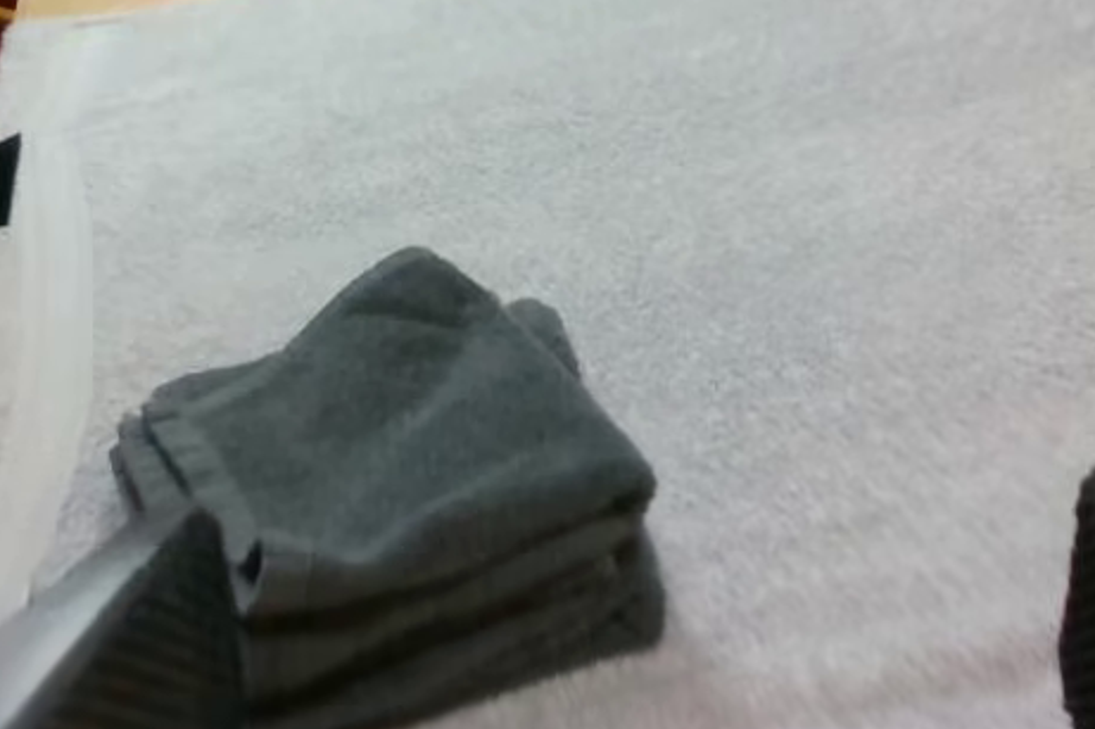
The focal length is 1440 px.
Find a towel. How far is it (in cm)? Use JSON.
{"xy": [423, 495], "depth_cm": 45.0}
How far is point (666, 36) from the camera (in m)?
0.728
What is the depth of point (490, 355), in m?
0.505
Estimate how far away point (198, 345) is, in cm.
61.7
